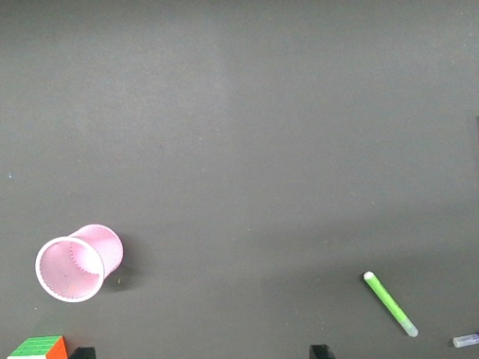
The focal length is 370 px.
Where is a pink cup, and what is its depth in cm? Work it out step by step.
Position in the image: (74, 264)
Edges: (40, 282), (122, 247)
Size in pixels = √((122 - 40)² + (282 - 247)²) = 89 px
Actual size ≈ 12.4 cm
Depth = focal length · actual size / size in pixels = 370 · 12.4 / 89 = 51.6 cm
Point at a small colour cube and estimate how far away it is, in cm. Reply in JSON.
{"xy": [40, 355], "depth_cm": 55.1}
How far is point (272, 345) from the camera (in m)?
0.602
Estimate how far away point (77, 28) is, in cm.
50.3
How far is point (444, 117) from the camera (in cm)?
51.5
